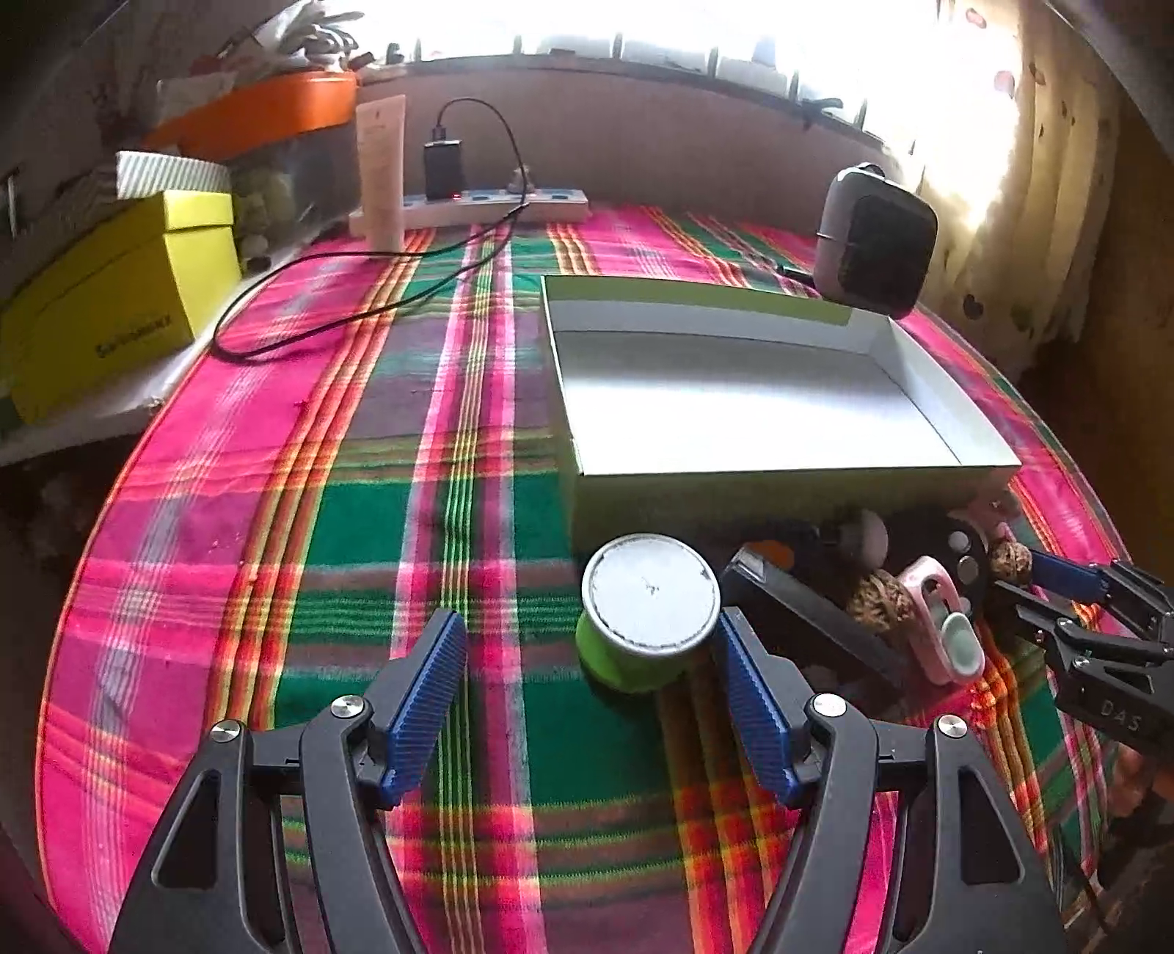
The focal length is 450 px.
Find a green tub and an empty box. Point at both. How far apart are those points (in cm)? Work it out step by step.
Green tub: at (646, 613), depth ≈ 10.2 cm
Empty box: at (946, 410), depth ≈ 20.9 cm
Offset across the image ≈ 22.2 cm
Depth offset = 20.9 - 10.2 = 10.7 cm
Distance = √(offset across the image² + depth offset²) = √(22.2² + 10.7²) = 24.6 cm
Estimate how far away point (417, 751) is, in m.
0.08
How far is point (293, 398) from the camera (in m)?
0.19
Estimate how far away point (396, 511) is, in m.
0.15
